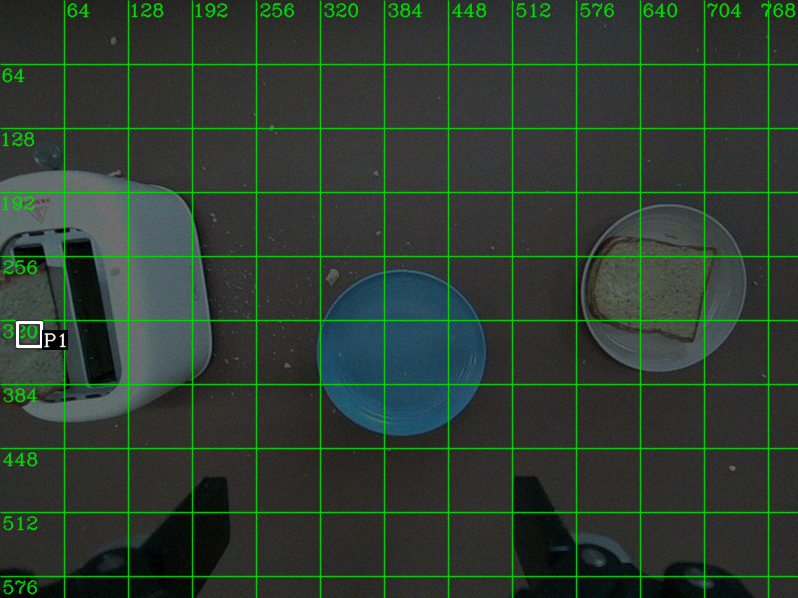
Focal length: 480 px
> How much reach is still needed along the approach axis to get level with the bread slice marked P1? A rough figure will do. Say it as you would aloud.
Two hundred twenty-seven millimetres
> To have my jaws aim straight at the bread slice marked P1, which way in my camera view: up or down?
Up
